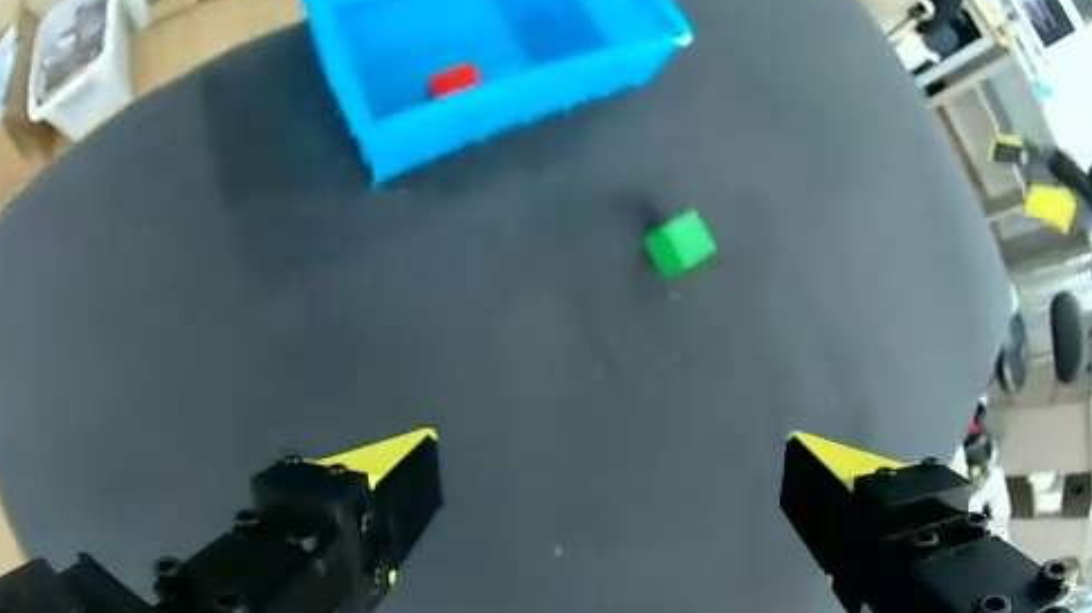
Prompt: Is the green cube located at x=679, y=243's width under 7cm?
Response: yes

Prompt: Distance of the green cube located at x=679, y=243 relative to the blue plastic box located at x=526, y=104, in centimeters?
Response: ~13.0cm

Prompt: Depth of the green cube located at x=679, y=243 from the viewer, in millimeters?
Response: ~301mm

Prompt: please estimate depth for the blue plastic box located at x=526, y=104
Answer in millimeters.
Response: ~276mm

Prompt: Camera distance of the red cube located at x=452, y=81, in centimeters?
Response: ~26.1cm

